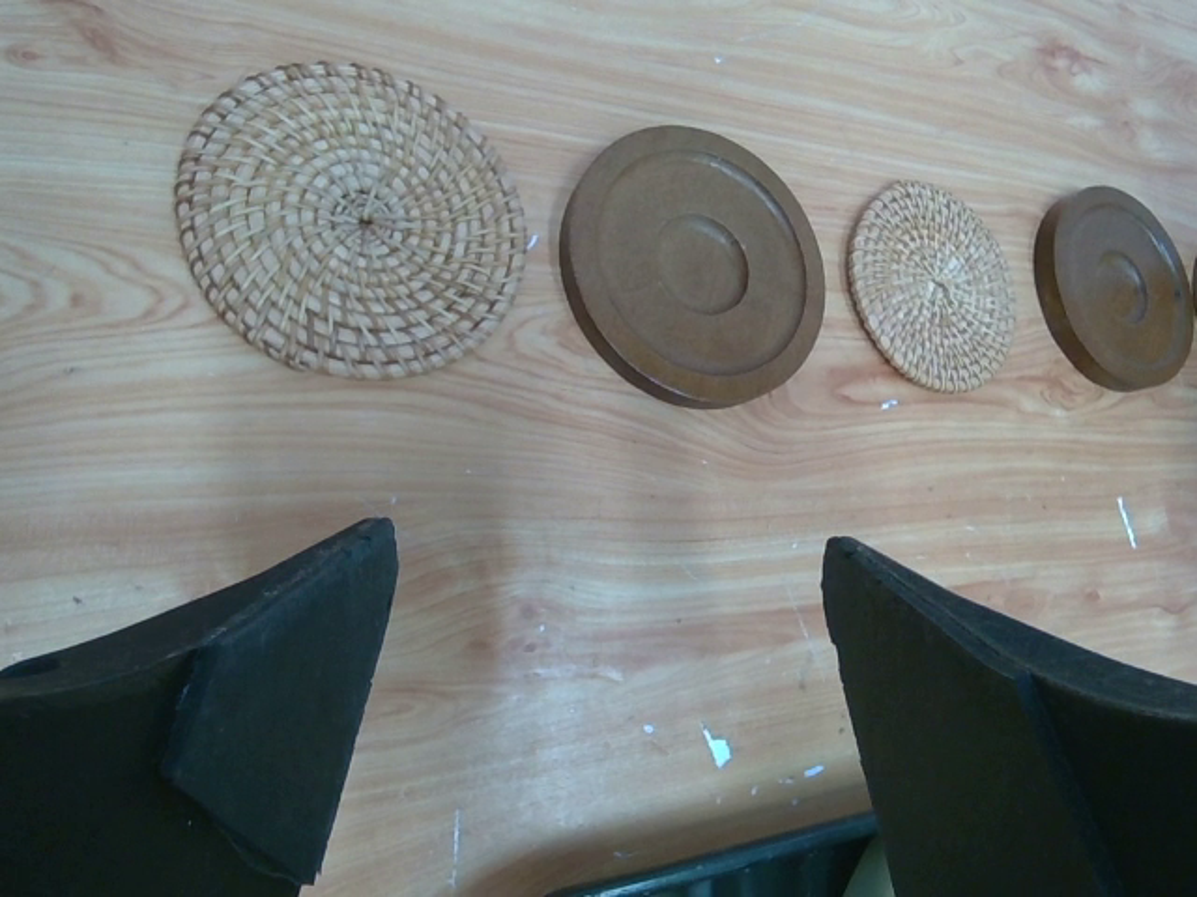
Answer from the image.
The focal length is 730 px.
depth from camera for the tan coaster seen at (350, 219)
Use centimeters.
I'd estimate 23.1 centimeters.
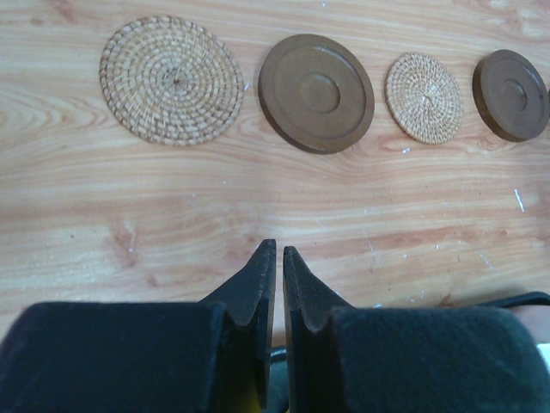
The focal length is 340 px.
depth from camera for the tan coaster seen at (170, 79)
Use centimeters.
I'd estimate 25.8 centimeters.
